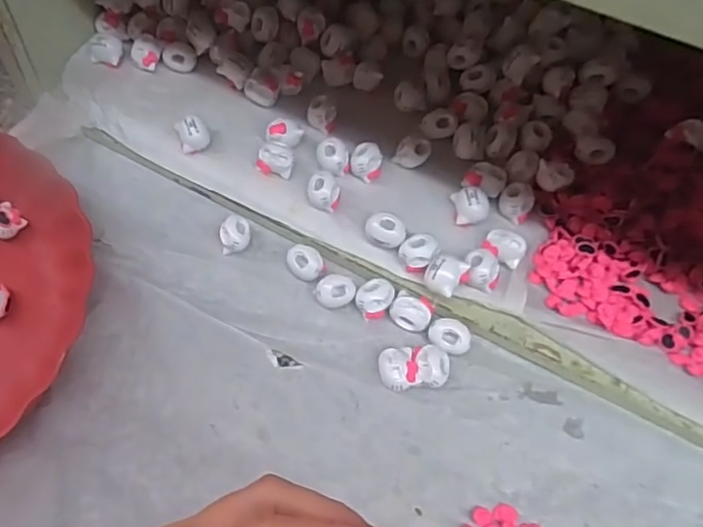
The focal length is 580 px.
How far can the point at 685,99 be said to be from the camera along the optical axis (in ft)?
1.543

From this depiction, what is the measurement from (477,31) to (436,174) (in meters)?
0.123

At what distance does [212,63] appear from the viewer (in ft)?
1.484

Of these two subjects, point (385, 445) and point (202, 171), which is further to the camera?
point (202, 171)

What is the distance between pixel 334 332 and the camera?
38.3cm

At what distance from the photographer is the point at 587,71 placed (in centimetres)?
46.3

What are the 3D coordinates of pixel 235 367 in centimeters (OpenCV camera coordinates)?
(-7.3, 6.5, 35.2)

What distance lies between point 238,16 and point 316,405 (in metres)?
0.297

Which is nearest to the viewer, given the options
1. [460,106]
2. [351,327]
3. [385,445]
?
[385,445]

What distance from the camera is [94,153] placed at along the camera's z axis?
1.342 ft

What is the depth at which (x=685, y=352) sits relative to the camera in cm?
38.6

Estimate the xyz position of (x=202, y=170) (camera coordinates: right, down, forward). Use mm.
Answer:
(-109, -67, 406)

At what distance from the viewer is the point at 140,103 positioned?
16.55 inches

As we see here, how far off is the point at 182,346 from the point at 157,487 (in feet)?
0.280

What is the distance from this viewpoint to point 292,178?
1.346ft

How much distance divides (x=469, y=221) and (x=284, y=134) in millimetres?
139

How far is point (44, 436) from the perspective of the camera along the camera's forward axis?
315 mm

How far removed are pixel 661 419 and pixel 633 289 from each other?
0.079 metres

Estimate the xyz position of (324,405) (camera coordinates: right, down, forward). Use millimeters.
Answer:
(-19, 86, 353)

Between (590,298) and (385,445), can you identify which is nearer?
(385,445)

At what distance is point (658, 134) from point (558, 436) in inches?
9.18

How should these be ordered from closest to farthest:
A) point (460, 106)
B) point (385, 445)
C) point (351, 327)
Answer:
point (385, 445), point (351, 327), point (460, 106)

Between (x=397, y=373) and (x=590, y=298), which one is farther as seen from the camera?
(x=590, y=298)
